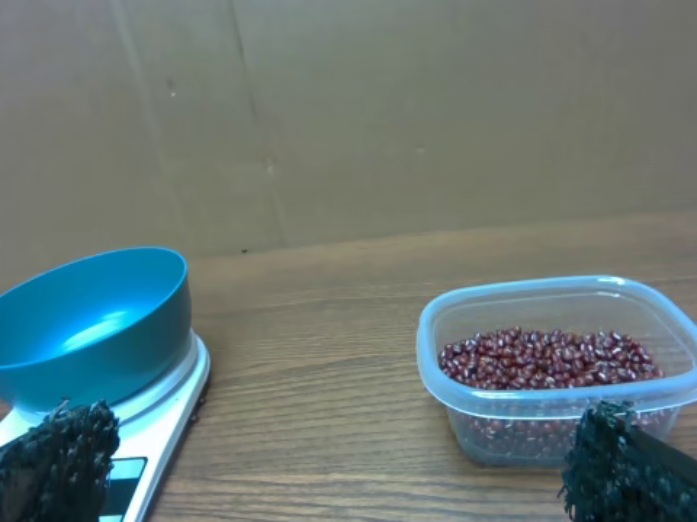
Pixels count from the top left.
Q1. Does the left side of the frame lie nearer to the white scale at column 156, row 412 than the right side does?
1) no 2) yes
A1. 2)

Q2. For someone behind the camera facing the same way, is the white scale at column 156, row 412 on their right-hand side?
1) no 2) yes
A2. 1)

